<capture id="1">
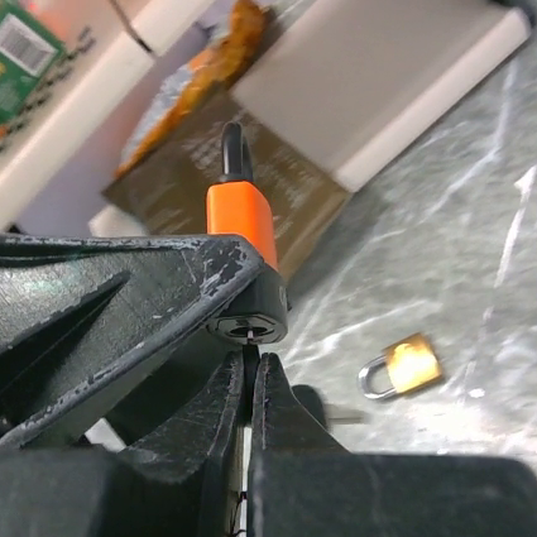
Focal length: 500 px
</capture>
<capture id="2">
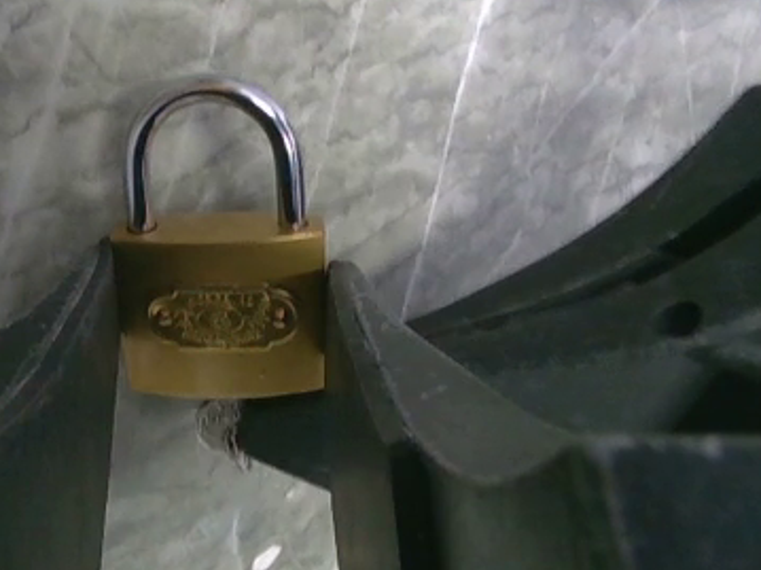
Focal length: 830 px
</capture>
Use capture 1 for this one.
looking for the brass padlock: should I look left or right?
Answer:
right
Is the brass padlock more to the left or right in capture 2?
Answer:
left
